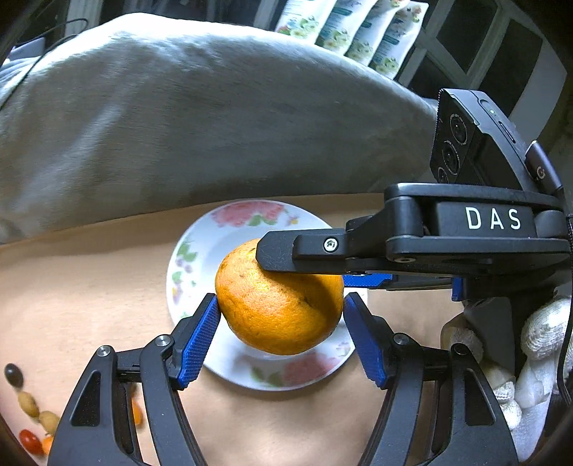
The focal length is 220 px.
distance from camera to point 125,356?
roughly 6.1 cm

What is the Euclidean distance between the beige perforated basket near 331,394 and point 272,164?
I can't see the beige perforated basket here.

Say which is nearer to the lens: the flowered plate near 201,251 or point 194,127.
point 194,127

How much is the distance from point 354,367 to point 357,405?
roughly 4.1 cm

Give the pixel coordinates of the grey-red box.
I can't spot any grey-red box.

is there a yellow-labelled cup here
no

